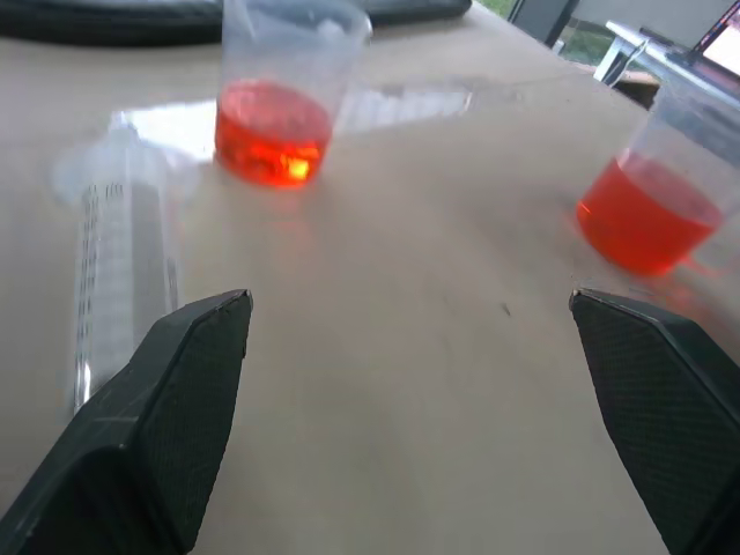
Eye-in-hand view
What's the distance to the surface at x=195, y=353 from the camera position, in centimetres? 7 cm
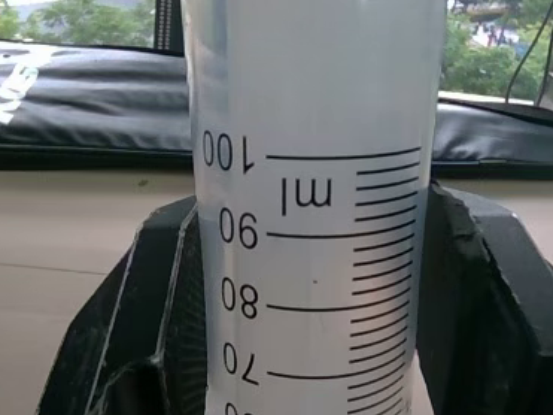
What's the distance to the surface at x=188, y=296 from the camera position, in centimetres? 8 cm
